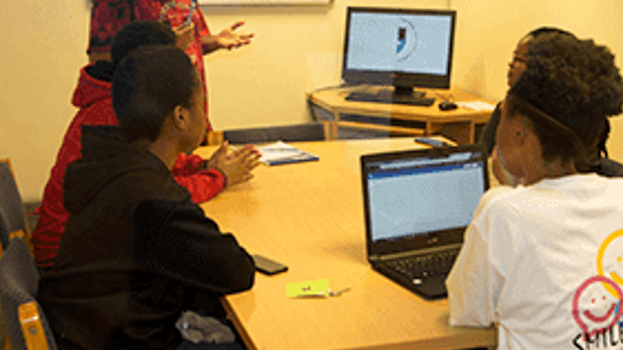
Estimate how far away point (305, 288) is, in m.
1.941
